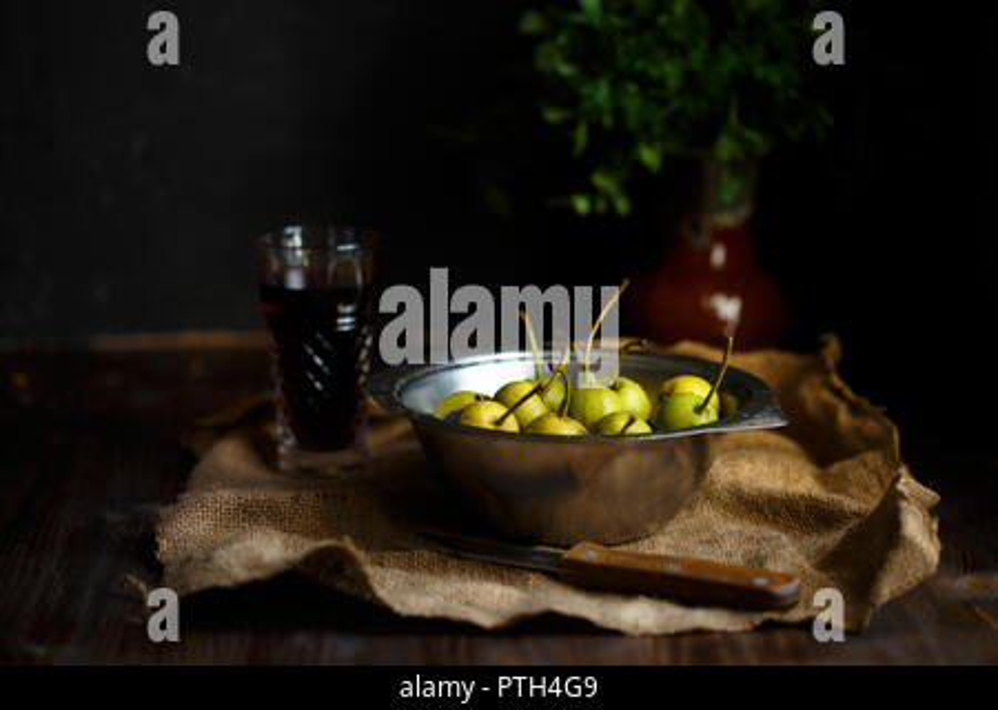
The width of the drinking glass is 0.060 m.
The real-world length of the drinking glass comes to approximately 0.145 m.
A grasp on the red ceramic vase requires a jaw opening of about 0.085 m.
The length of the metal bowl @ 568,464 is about 0.216 m.
